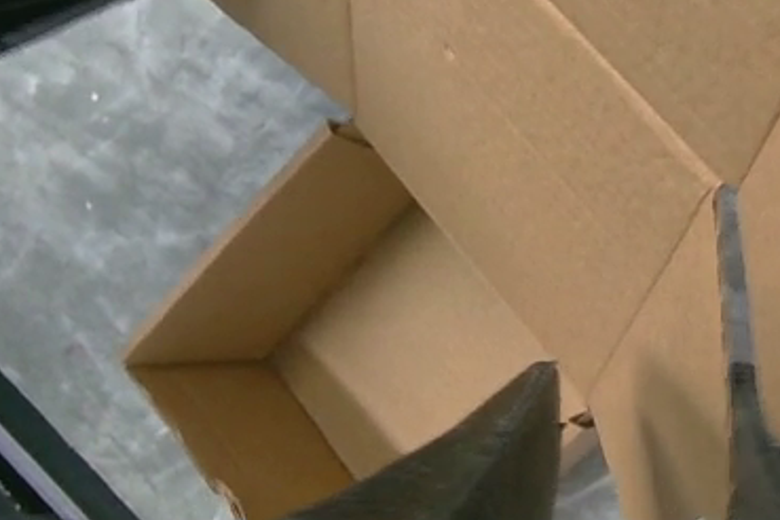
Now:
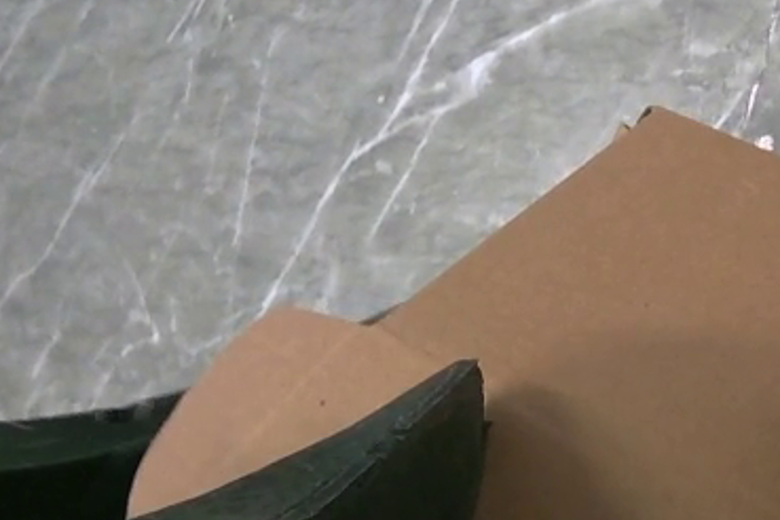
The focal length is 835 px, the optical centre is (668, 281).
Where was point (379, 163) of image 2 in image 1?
out of view
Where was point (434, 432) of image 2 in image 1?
on the gripper
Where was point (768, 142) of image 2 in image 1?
hidden
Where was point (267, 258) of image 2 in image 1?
out of view
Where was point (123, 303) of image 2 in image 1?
out of view
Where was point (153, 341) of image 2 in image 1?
out of view
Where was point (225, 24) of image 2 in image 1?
out of view
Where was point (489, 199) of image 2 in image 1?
out of view
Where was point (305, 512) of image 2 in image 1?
on the gripper
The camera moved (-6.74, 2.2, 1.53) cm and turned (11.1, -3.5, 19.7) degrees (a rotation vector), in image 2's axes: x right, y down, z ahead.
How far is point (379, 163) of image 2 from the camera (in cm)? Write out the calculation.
Match in image 1: out of view, so can't triangulate
Estimated depth ≈ 33.7 cm
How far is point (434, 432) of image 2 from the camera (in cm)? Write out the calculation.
Match in image 1: it moves with the camera, so can't triangulate
Estimated depth ≈ 11.6 cm
